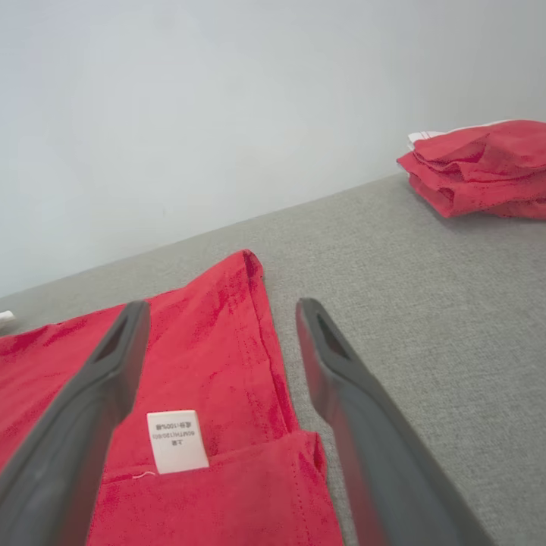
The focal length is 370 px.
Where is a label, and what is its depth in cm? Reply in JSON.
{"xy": [178, 442], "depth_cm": 18.2}
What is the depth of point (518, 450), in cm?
15.5
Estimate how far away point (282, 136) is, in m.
0.549
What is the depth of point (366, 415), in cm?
7.0
